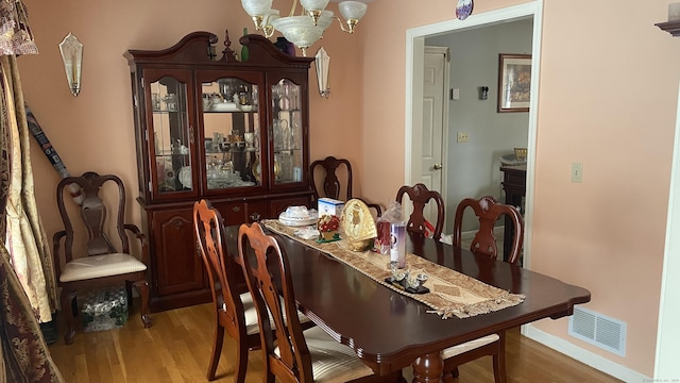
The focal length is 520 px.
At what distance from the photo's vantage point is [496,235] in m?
5.77

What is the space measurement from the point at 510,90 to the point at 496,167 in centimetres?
83

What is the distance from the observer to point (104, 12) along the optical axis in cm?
372

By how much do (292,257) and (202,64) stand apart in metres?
1.89

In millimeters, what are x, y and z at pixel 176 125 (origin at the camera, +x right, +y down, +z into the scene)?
(-1193, -486, 3791)

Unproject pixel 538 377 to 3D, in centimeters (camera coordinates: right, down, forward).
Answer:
(110, 102, 287)

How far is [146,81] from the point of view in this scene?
3.56 metres

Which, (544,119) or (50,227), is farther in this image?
(50,227)

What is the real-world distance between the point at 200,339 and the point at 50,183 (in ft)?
5.20

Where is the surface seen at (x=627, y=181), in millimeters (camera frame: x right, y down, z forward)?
(1496, -53, 2697)

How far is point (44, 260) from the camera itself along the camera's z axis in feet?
10.4

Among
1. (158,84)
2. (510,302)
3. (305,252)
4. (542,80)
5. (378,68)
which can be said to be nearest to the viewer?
(510,302)

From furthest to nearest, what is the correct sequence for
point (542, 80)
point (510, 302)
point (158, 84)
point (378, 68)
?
point (378, 68) > point (158, 84) > point (542, 80) > point (510, 302)

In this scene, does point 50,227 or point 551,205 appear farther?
point 50,227

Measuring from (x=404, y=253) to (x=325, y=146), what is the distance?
2.58 meters

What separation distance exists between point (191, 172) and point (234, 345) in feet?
4.30

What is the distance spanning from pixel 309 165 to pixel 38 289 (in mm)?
2220

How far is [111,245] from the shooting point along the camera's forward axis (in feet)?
12.6

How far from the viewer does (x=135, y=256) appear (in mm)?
4086

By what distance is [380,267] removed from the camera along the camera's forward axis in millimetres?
2326

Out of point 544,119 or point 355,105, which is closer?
point 544,119

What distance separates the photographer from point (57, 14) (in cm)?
359

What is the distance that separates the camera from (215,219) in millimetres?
2330
